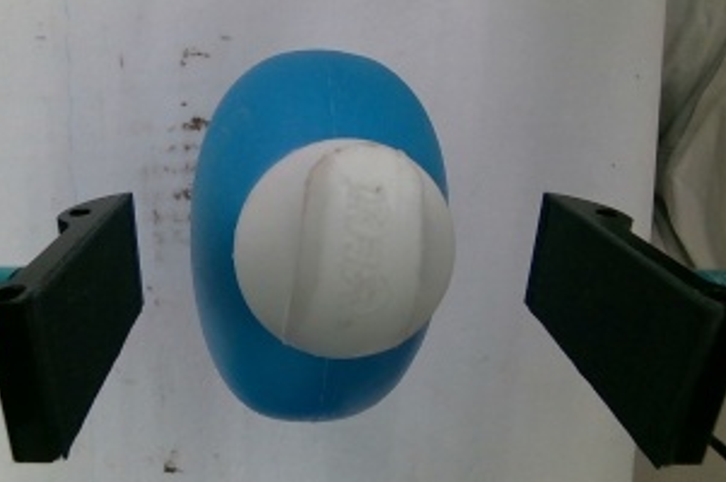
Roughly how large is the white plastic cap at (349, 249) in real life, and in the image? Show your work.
Real span ≈ 3.2 cm
Endpoints: (235, 249), (454, 249)
Span in pixels = 454 - 235 = 219 px
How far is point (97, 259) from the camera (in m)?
0.089
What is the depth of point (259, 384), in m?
0.106
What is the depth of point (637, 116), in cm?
27.2
